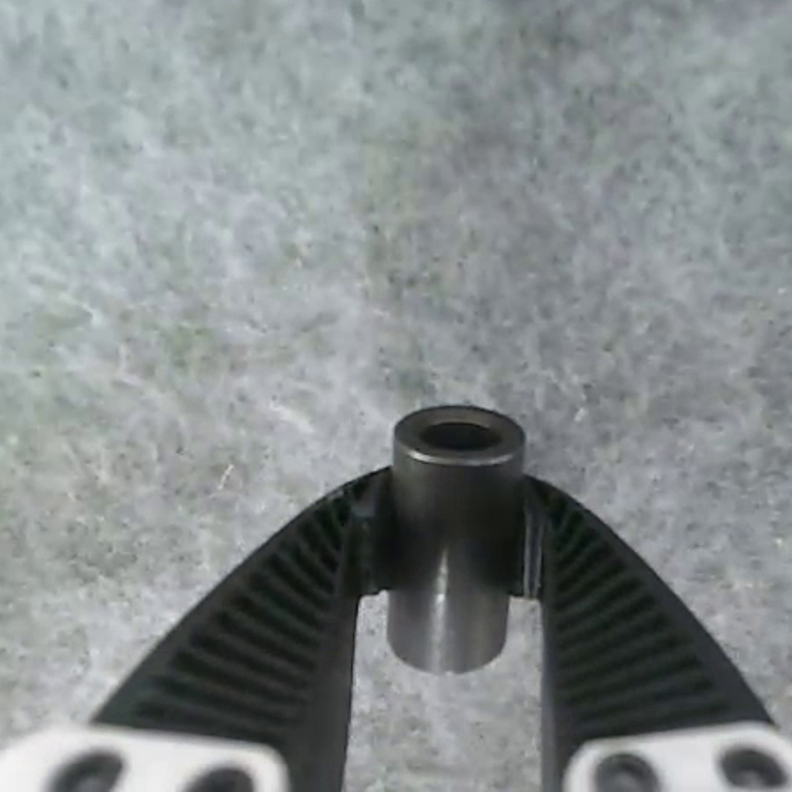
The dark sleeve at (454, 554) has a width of 0.020 meters.
